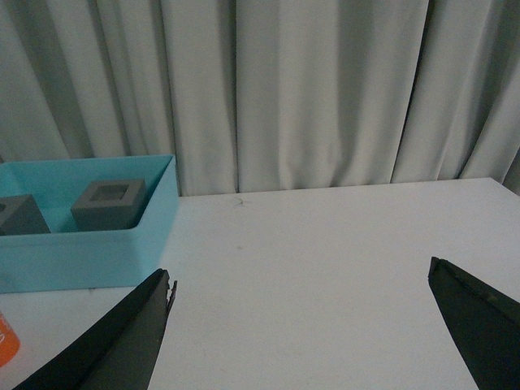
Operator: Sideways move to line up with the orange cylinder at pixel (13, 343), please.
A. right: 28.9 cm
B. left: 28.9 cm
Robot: B
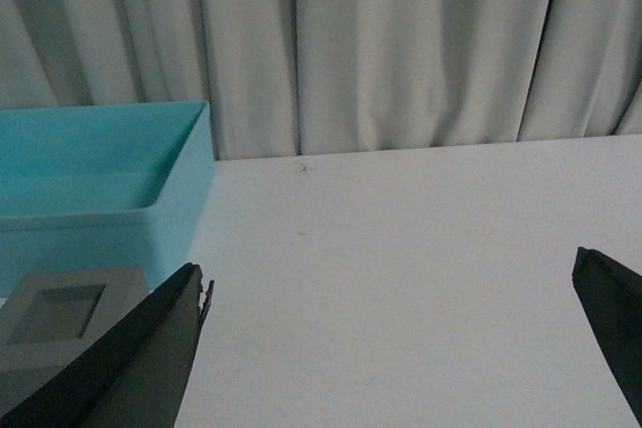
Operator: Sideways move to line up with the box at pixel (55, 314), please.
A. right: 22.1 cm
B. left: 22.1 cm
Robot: B
